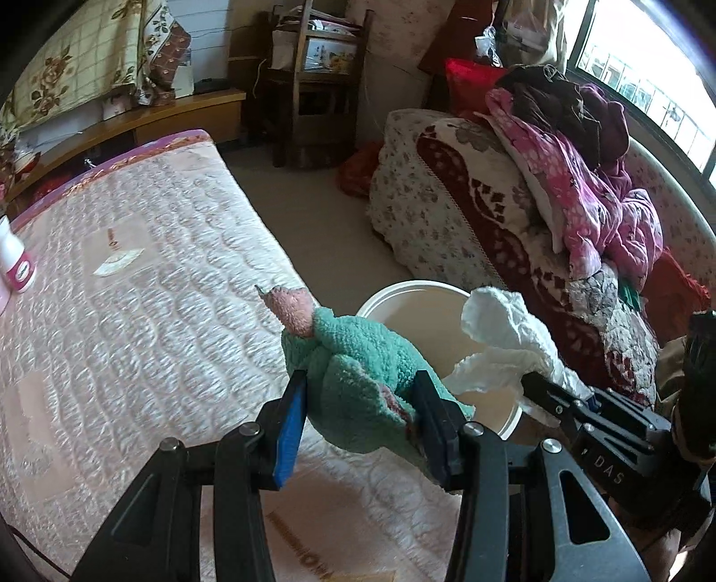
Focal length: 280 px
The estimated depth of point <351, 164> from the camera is 1144 millimetres.
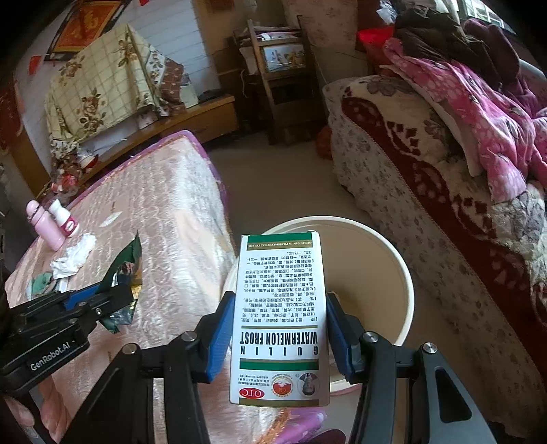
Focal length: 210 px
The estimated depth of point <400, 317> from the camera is 228 millimetres.
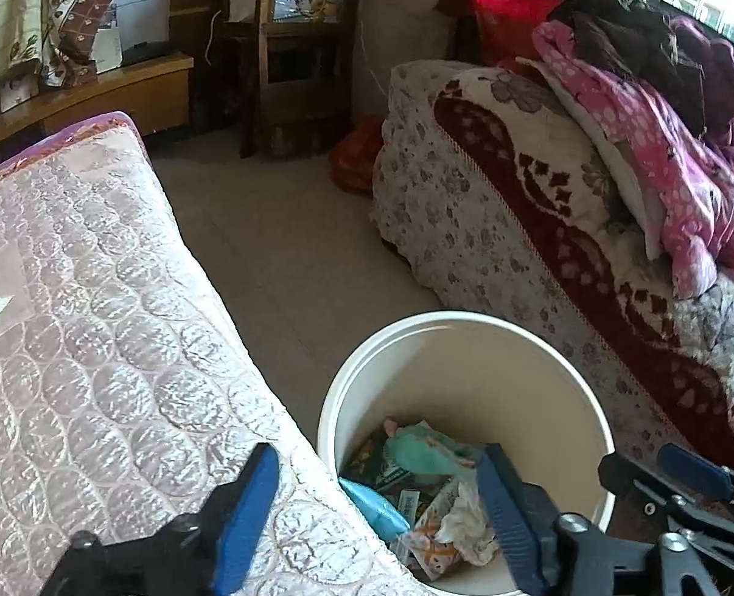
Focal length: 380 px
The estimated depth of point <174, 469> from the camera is 140 millimetres.
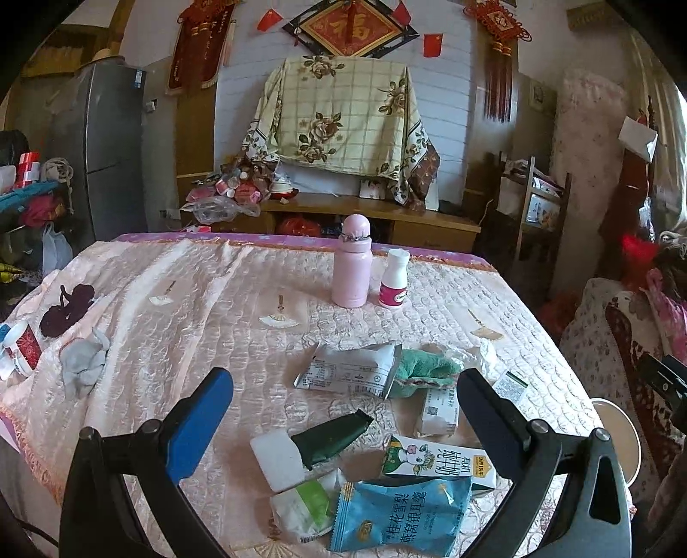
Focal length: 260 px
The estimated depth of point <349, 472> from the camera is 229 millimetres.
